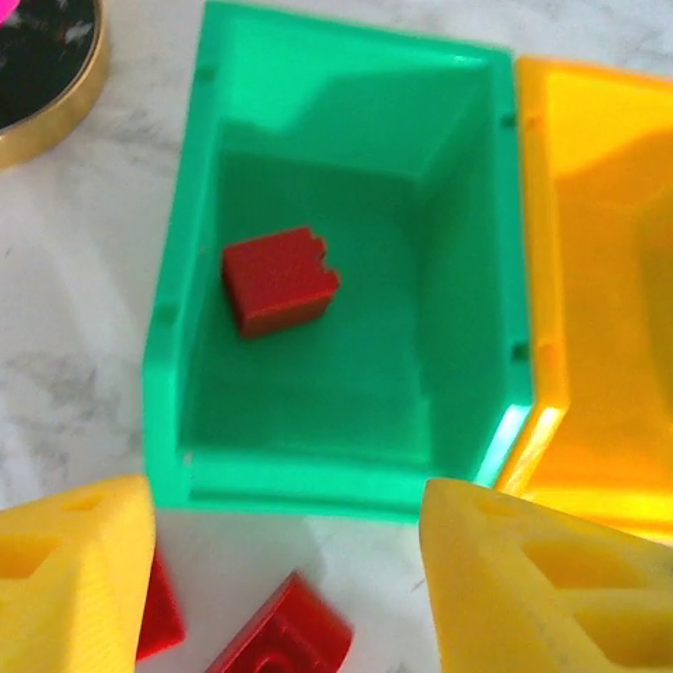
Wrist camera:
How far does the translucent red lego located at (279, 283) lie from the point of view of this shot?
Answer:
219 millimetres from the camera.
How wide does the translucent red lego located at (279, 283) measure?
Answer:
Just about 40 millimetres.
